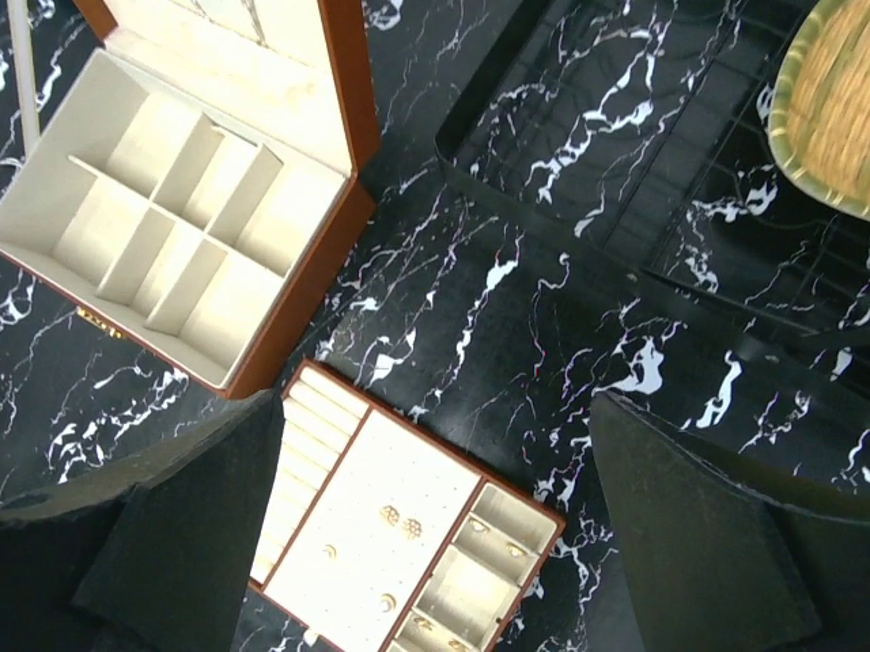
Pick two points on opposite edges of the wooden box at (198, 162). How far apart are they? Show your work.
Physical span ≈ 23.9 cm
Edge pixels: (59, 110), (364, 226)
Apparent span = √((364 - 59)² + (226 - 110)²) = 326 px
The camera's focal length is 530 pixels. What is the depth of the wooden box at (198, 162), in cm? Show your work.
Depth = focal length × physical span / apparent span = 530 × 23.9 / 326 = 38.9 cm
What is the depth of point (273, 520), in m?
0.373
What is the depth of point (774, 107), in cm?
33.0
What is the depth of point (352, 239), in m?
0.403
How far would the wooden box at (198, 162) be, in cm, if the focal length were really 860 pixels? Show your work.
Depth = focal length × physical span / apparent span = 860 × 23.9 / 326 = 63.0 cm
